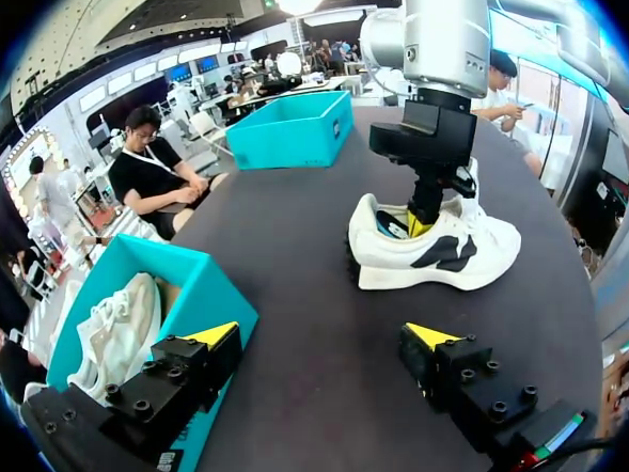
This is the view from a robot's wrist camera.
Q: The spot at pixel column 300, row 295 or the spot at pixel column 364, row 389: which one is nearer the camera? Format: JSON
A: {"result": "spot at pixel column 364, row 389"}
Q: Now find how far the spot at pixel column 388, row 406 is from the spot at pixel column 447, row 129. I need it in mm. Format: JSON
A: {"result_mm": 305}
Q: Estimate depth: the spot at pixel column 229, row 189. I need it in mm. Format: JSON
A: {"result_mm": 596}
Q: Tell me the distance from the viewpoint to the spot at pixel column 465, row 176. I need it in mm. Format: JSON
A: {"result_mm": 193}
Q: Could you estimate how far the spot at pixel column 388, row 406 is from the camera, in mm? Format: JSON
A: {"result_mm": 195}
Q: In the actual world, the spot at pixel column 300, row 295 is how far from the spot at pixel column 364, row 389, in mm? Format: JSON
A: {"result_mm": 164}
